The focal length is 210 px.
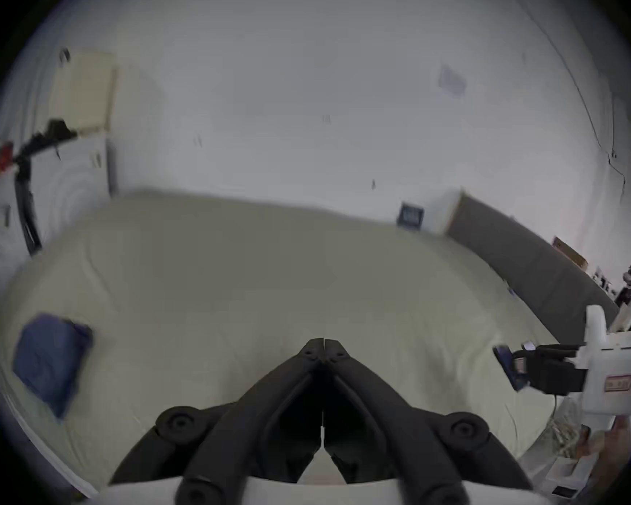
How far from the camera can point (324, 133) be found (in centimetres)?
92.3

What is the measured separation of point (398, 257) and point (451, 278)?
22.6 cm

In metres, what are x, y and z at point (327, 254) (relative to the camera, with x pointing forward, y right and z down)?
(0.649, 0.038, 0.007)

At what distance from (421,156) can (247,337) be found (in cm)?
122.2

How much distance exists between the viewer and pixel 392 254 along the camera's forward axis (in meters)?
0.75

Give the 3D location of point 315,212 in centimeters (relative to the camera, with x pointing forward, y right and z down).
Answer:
(104.2, -0.2, -20.6)

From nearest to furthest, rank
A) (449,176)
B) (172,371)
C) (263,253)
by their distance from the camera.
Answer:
(172,371), (263,253), (449,176)

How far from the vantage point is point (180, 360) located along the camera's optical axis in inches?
10.17

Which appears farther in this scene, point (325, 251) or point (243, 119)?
point (243, 119)

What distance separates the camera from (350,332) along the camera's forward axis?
393 millimetres

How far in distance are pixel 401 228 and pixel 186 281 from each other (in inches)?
42.34

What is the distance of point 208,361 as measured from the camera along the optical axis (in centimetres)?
27.5

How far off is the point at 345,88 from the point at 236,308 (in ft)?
3.48

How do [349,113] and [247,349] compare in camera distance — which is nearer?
[247,349]

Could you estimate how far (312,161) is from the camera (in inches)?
39.07

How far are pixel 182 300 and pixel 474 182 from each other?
166.4cm

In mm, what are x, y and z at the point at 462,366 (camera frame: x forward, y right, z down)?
(335, 326, 258)

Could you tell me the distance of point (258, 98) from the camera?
0.80 meters

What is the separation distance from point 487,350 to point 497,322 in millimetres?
170

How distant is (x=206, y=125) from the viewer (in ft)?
2.72

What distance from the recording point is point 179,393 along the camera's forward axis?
21.3 cm

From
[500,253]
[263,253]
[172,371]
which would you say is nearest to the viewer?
[172,371]
